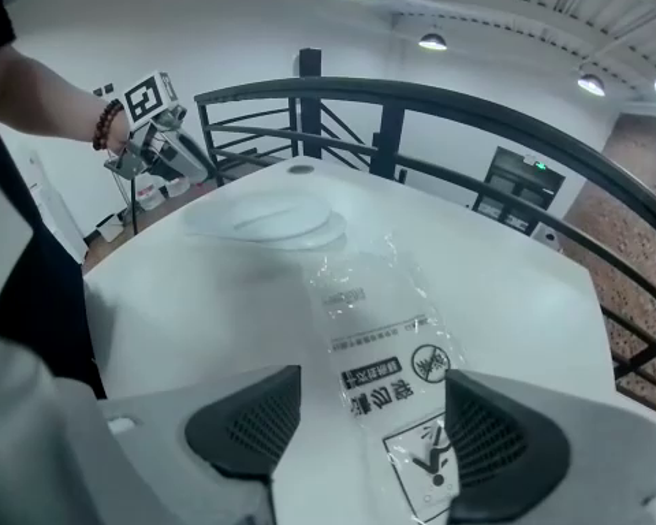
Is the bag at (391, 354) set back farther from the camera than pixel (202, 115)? no
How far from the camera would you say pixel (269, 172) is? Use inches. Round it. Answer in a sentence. From the lens, pixel (269, 172) is about 20in away.
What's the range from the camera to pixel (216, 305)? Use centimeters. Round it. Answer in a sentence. From where the picture was taken, pixel (216, 305) is about 24cm away.
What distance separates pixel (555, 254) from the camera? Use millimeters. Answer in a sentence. Pixel (555, 254) has a depth from the camera of 265mm.
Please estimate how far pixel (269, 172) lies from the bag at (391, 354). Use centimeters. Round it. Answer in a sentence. The real-world distance between pixel (269, 172) and the bag at (391, 354) is approximately 49cm.
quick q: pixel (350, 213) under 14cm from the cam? no
